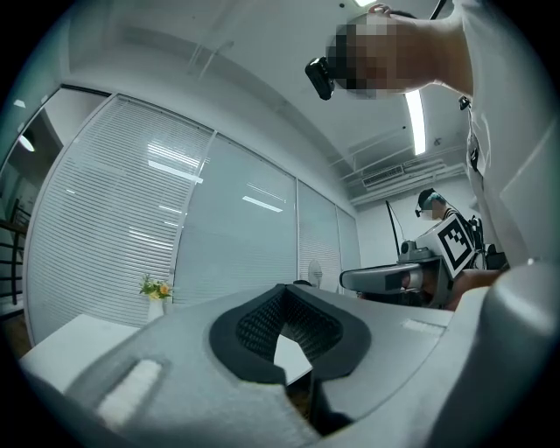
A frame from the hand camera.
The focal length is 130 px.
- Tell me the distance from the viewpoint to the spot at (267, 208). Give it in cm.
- 126.2 cm
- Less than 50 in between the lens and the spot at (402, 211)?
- no
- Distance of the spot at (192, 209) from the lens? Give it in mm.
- 815 mm
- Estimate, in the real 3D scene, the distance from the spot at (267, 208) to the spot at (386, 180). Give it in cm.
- 259.2 cm
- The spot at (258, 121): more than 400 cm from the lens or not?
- no
